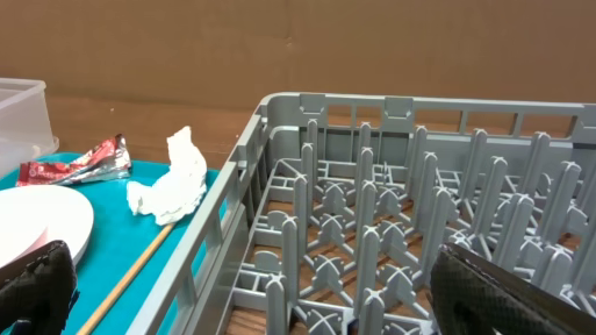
Q: Which side border of the image, left or right, has more space between it and the chopstick located at (127, 280)?
A: right
Q: If this photo were flipped upside down, would the red wrapper located at (103, 164) appear below the chopstick located at (127, 280)?
A: yes
Q: If the gripper moved right, as seen from its wrist camera, would that carry it toward the red wrapper located at (103, 164)?
A: no
Q: If the camera focused exactly on the red wrapper located at (103, 164), would the chopstick located at (127, 280) be blurred because it lies behind the focus or in front of the focus?
A: in front of the focus
Q: A time-of-flight sensor at the camera times light round trips. Which gives the shorter round trip: the chopstick located at (127, 280) or the red wrapper located at (103, 164)?
A: the chopstick
Q: In a top-to-bottom list of what's in the photo, would the chopstick located at (127, 280) be placed after the red wrapper located at (103, 164)?
A: yes
